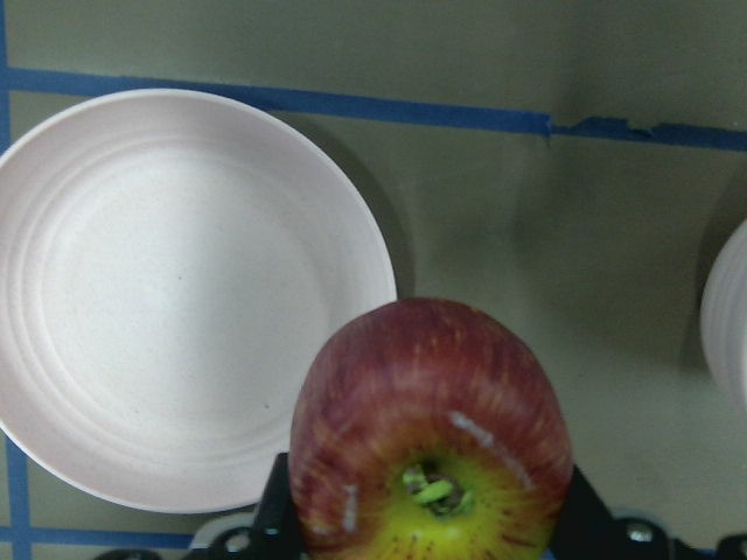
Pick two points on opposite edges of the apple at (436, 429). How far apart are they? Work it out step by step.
True size ≈ 6.5 cm
Edges: (293, 429), (566, 429)
Size in the image = 566 - 293 = 273 px
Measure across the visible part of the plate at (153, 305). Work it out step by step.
True size ≈ 20.1 cm
Edges: (198, 93), (198, 512)
Size in the image = 512 - 93 = 419 px
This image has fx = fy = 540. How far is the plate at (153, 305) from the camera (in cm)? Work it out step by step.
Depth = focal length * true size / size in the image = 540 * 20.1 / 419 = 25.9 cm
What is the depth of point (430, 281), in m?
0.275
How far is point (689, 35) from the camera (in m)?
0.255
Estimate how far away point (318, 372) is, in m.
0.134
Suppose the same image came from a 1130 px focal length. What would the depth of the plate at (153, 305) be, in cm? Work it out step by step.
Depth = focal length * true size / size in the image = 1130 * 20.1 / 419 = 54.2 cm
